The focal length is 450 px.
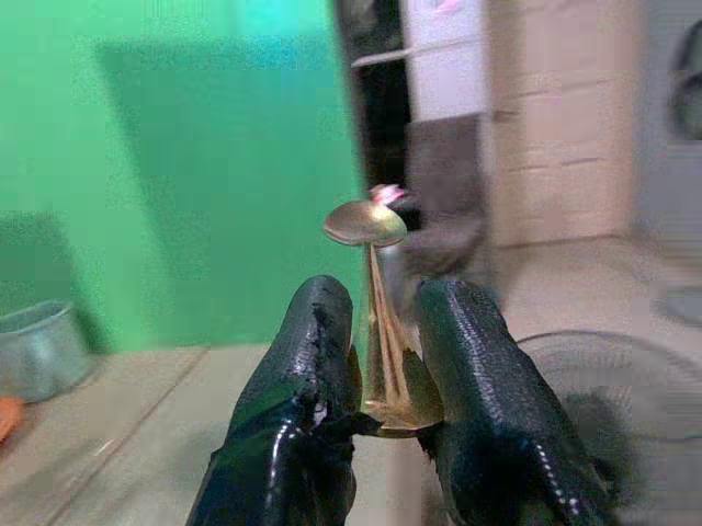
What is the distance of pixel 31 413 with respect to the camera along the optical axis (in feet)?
1.49

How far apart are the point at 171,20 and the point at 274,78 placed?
0.11 meters

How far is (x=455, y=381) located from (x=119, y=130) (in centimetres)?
48.0

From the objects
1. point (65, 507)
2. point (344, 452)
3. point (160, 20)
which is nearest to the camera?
point (344, 452)

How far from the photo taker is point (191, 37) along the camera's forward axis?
1.326ft

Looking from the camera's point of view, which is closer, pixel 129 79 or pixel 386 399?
pixel 386 399

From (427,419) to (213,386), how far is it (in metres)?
0.40

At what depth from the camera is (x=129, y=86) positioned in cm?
43.2

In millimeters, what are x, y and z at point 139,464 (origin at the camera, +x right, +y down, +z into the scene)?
(-163, 158, 342)

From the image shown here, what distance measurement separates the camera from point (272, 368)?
0.07 m

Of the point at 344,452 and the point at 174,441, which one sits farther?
the point at 174,441

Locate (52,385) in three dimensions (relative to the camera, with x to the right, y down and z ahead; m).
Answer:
(-0.302, 0.127, 0.447)

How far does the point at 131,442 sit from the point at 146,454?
29mm

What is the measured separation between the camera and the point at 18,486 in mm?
347

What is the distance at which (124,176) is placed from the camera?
0.46 m

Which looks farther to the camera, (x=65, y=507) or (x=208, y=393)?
(x=208, y=393)

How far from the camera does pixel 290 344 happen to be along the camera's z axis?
2.83 inches

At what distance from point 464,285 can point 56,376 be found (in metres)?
0.50

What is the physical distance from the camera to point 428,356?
8.1 cm

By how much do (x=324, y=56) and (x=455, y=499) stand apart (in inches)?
15.17

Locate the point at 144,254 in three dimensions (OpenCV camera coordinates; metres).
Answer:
(-0.226, -0.005, 0.483)

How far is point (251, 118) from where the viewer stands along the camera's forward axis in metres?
0.41

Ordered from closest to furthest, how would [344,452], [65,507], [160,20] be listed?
[344,452] → [65,507] → [160,20]
